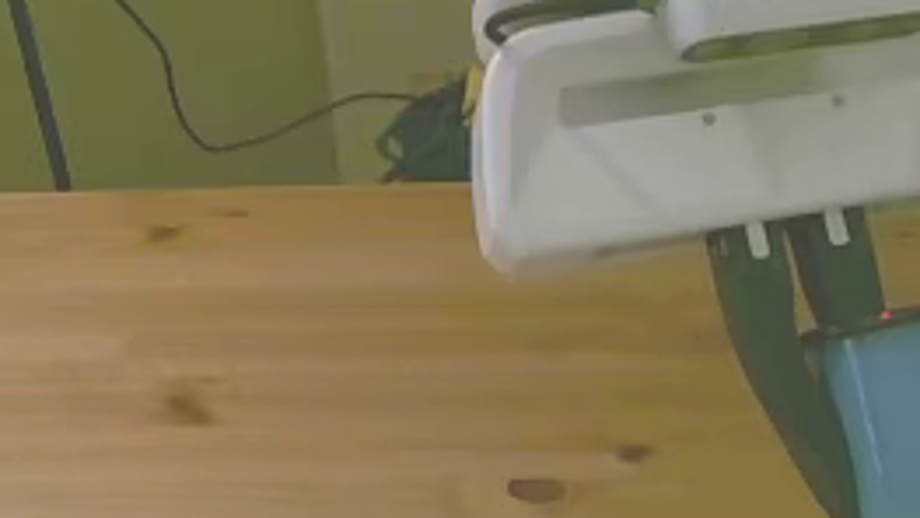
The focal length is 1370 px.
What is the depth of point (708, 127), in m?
0.448
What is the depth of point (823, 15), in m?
0.463
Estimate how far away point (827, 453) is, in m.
0.431
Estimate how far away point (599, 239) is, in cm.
46.5
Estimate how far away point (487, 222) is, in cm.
43.9
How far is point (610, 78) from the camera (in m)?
0.451
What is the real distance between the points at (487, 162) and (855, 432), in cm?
14.4
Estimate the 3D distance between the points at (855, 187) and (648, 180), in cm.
7.2
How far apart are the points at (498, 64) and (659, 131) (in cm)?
5.7
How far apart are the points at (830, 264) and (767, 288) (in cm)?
2.3
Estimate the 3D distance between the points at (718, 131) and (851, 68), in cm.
5.3
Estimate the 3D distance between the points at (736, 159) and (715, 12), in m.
0.049
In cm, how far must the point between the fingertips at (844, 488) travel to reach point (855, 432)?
2.0
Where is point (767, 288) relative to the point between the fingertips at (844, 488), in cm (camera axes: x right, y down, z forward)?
-2.4, -6.4, 0.3
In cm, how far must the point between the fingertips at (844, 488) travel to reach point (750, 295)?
6.9
